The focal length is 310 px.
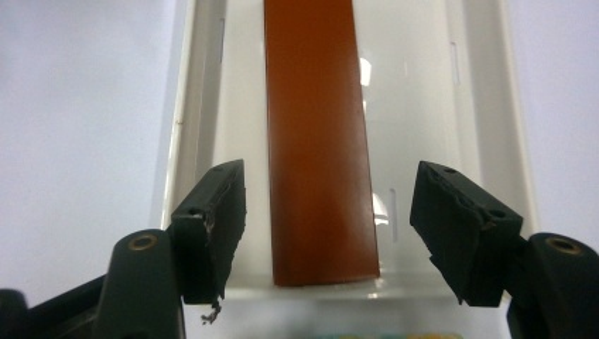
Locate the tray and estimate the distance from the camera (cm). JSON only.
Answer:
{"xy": [437, 85], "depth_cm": 22.8}

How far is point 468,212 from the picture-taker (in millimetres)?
73

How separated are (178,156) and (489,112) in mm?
200

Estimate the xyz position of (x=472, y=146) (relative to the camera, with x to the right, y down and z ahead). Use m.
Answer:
(0.124, -0.016, 0.218)

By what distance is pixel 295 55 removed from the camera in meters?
0.155

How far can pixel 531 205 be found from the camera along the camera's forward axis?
0.178m

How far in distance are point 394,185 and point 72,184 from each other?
203mm

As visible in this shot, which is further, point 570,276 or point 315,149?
point 315,149

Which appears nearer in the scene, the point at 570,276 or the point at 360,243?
the point at 570,276

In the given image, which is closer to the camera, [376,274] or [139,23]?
[376,274]

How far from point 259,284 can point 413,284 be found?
0.098m

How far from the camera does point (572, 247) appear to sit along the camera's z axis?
2.51 inches

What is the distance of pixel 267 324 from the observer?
0.183m

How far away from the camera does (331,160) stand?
5.74 inches

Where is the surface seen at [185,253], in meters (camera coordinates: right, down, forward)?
(-0.026, 0.019, 0.071)

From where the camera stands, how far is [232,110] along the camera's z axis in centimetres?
20.3

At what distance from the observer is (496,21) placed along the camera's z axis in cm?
20.5

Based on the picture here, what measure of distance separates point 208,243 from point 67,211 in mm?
160
